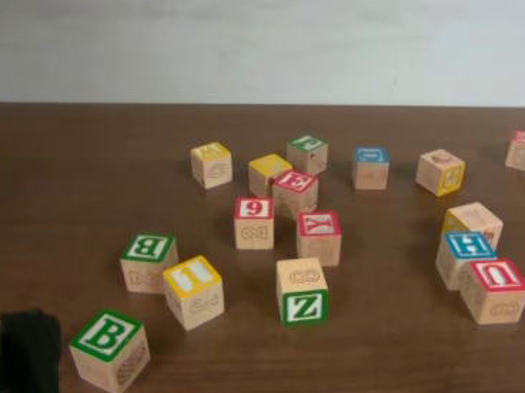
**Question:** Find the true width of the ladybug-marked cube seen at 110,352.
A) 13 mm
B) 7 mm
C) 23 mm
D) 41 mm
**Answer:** D

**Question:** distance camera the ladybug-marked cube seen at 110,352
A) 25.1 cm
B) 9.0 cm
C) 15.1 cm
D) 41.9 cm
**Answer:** A

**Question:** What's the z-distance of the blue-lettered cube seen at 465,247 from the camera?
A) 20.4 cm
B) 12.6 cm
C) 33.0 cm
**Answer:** C

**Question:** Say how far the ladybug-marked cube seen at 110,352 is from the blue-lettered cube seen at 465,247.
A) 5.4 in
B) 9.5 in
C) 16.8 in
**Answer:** B

